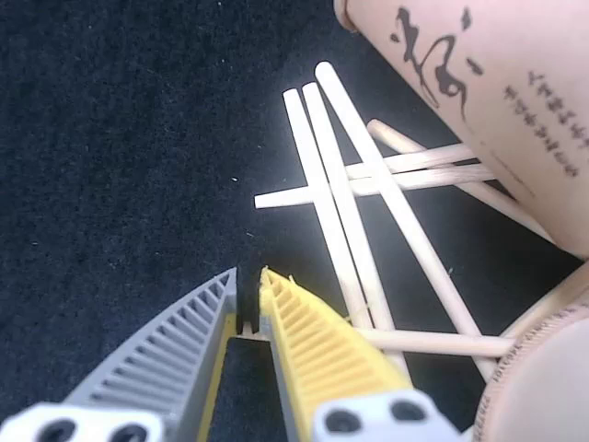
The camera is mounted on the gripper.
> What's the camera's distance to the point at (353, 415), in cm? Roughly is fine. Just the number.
7
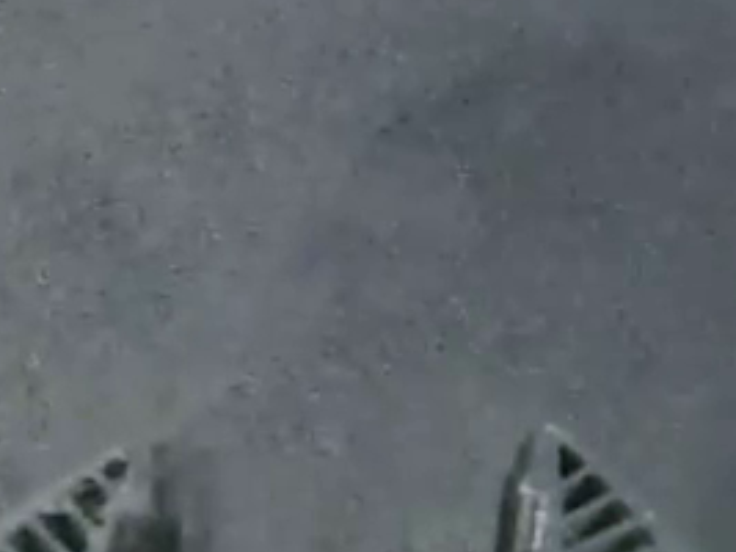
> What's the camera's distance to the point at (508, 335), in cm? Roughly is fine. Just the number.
21
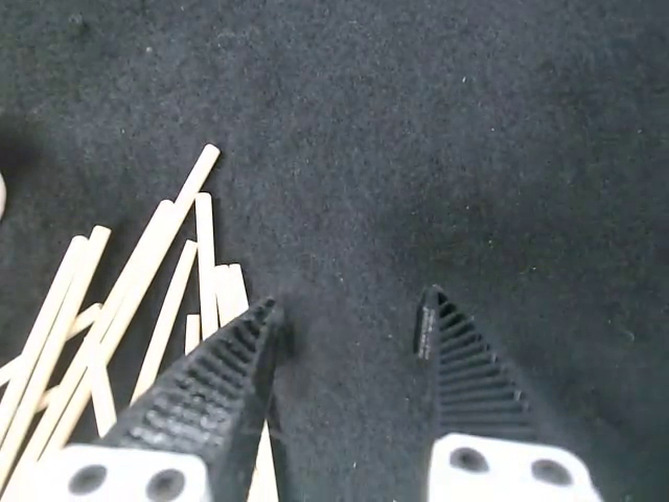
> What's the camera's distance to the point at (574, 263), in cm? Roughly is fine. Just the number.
16
